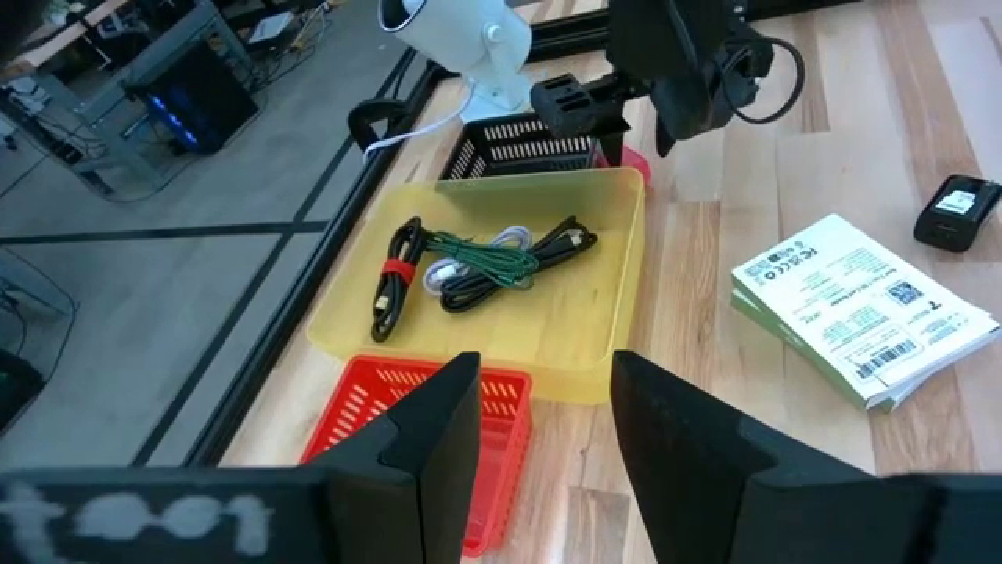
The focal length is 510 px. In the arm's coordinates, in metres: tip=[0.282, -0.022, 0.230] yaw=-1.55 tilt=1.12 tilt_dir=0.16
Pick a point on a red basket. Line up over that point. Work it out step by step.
Red basket: at (381, 378)
Where the gripper would land: below the picture
Offset right in the picture ≈ -0.172 m
Offset up in the picture ≈ 0.156 m
Picture right, in the arm's axes = (cos(yaw), sin(yaw)) = (cos(-1.55), sin(-1.55)) = (0.021, -1.000)
Picture up, in the arm's axes = (-sin(yaw), cos(yaw)) = (1.000, 0.021)
Move = offset right * picture right + offset up * picture up = -0.172 * (0.021, -1.000) + 0.156 * (1.000, 0.021) = (0.152, 0.175) m
Target = tip + move = (0.282, -0.022) + (0.152, 0.175) = (0.434, 0.153) m
Distance to move = sqrt(0.152^2 + 0.175^2) = 0.232 m
Already lined up (within 0.02 m)? 0.232 >= 0.02, so no
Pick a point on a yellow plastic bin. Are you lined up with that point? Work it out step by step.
Yellow plastic bin: at (548, 331)
Where the gripper would land: below the picture
Offset right in the picture ≈ -0.044 m
Offset up in the picture ≈ 0.194 m
Picture right, in the arm's axes = (cos(yaw), sin(yaw)) = (cos(-1.55), sin(-1.55)) = (0.021, -1.000)
Picture up, in the arm's axes = (-sin(yaw), cos(yaw)) = (1.000, 0.021)
Move = offset right * picture right + offset up * picture up = -0.044 * (0.021, -1.000) + 0.194 * (1.000, 0.021) = (0.193, 0.048) m
Target = tip + move = (0.282, -0.022) + (0.193, 0.048) = (0.475, 0.026) m
Distance to move = sqrt(0.193^2 + 0.048^2) = 0.199 m
Lined up (within 0.02 m)? 0.199 >= 0.02, so no
